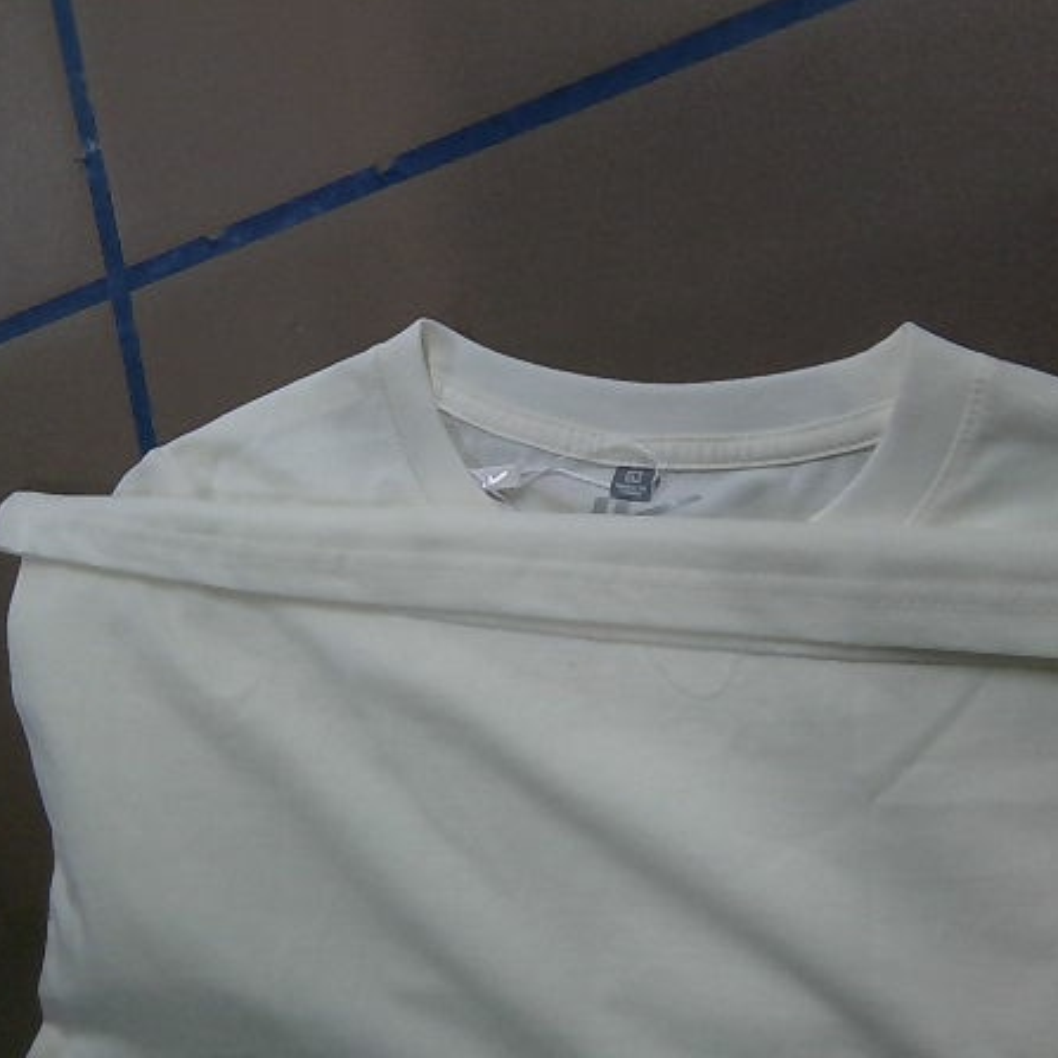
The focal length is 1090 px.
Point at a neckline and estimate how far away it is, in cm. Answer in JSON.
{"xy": [905, 396], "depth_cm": 33.1}
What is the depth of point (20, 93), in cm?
47.7
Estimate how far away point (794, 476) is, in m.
0.35
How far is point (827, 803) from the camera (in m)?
0.34
